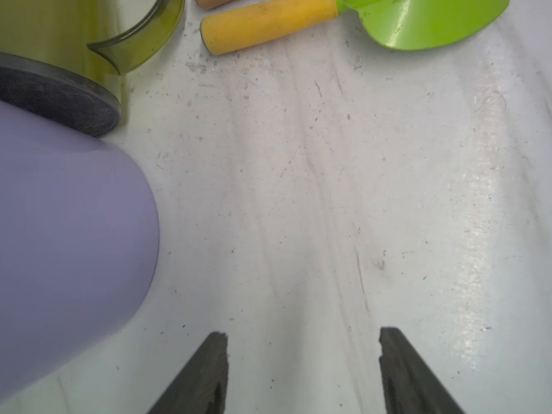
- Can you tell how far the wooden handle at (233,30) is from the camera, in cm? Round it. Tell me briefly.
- About 19 centimeters from the camera.
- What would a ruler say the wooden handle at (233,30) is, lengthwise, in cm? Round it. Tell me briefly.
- Approximately 9 centimeters.
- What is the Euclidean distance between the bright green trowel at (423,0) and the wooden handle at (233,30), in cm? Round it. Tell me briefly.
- approx 12 centimeters
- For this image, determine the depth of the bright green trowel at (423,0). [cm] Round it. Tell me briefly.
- 17 centimeters from the camera.
